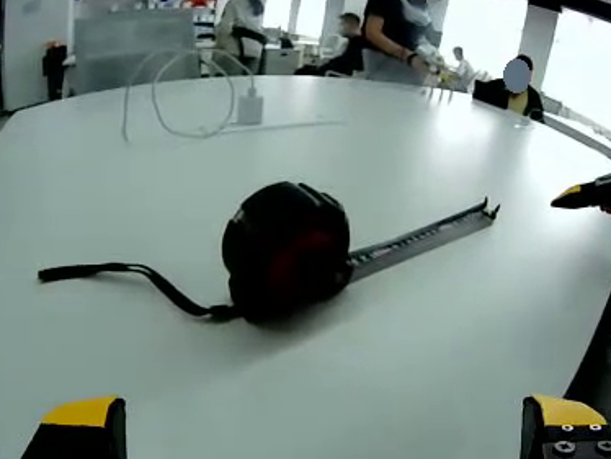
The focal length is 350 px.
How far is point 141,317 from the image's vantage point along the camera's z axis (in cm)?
22.2

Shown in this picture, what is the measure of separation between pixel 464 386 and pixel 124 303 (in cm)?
25.3

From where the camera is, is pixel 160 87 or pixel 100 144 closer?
pixel 100 144

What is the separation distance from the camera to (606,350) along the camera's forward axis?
22.6cm

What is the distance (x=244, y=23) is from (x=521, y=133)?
225.2cm

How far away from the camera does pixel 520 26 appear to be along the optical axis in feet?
12.840

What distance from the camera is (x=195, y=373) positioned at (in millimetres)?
192

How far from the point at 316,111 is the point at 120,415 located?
2.519ft

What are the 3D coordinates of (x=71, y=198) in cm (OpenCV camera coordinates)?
(-28.6, -4.1, 34.9)

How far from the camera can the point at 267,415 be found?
175 mm

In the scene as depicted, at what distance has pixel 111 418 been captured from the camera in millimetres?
81

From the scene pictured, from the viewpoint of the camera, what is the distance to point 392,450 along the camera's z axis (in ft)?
0.540

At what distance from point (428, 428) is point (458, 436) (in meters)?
0.021

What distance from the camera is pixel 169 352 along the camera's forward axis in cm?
20.2

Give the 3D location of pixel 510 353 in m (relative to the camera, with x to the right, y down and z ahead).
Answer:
(0.160, 0.097, 0.225)

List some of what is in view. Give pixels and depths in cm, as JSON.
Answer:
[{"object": "blade", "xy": [420, 237], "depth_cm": 33.8}, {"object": "case", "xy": [289, 250], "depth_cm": 20.4}]

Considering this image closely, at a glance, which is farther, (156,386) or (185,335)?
(185,335)
